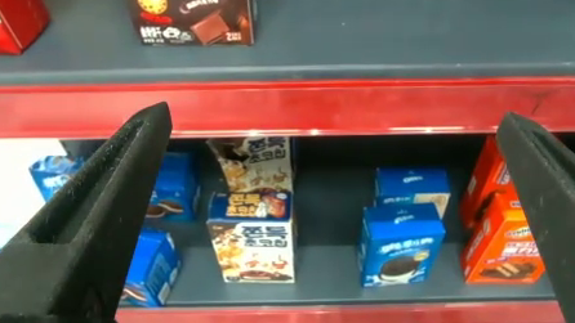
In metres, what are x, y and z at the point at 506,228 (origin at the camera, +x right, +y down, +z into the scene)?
(0.274, 0.084, 0.521)

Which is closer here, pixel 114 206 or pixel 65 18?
pixel 114 206

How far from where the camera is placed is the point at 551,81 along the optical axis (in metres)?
0.302

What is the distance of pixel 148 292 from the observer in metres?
0.573

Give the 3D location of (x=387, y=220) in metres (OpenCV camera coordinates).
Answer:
(0.134, 0.079, 0.563)

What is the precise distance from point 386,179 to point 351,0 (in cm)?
29.6

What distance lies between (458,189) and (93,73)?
1.978 ft

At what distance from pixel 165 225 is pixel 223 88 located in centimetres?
45.4

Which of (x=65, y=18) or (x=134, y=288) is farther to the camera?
(x=134, y=288)

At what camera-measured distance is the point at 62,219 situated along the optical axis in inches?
3.37

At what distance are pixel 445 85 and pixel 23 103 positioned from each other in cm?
30.9

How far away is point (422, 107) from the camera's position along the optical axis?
0.309 metres

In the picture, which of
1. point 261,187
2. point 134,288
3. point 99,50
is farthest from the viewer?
point 261,187

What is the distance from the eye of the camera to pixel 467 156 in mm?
743

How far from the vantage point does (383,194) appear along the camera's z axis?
58.6cm

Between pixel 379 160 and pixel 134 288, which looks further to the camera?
pixel 379 160

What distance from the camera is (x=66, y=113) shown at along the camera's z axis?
12.35 inches

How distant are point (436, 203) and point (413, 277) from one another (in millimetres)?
111

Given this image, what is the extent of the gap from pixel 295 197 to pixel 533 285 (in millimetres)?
378

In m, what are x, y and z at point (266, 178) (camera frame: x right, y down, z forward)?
(-0.034, 0.026, 0.673)

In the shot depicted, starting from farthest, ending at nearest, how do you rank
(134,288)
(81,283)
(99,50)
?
(134,288) → (99,50) → (81,283)

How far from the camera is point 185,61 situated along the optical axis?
315 mm

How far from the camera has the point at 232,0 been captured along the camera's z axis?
29.5 centimetres
